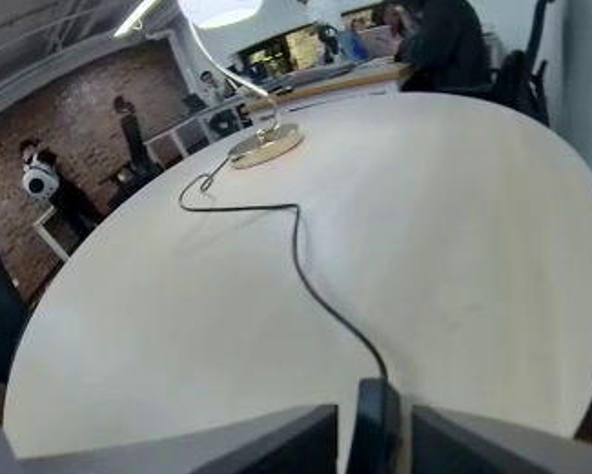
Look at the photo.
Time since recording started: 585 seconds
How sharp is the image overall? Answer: Somewhat soft and blurry
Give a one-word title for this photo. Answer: Workspace
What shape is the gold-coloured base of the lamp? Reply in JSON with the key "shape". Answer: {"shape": "round"}
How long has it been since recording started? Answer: 585 seconds
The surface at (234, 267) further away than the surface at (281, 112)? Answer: no
